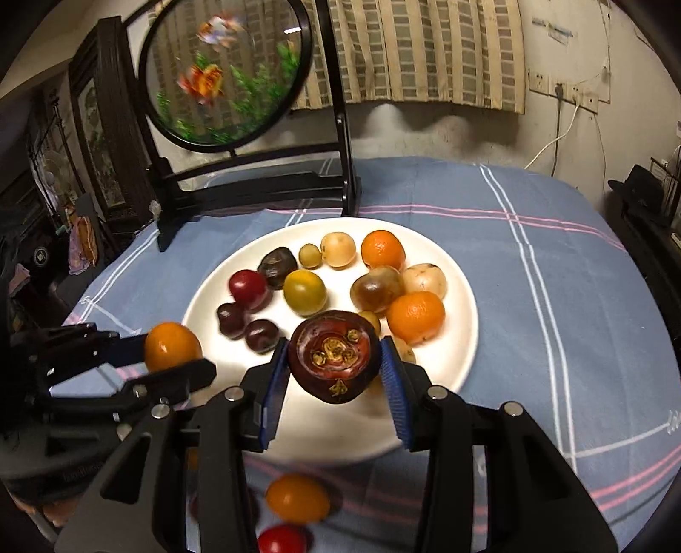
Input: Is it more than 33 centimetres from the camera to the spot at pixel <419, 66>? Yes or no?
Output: Yes
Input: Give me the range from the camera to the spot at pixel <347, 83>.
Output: 65.8 centimetres
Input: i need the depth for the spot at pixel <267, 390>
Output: 8.1 centimetres
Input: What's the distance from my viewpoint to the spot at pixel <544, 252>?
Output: 23.1 centimetres
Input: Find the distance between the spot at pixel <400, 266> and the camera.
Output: 24.0 centimetres
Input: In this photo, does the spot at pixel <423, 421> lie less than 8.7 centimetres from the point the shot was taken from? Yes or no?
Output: Yes
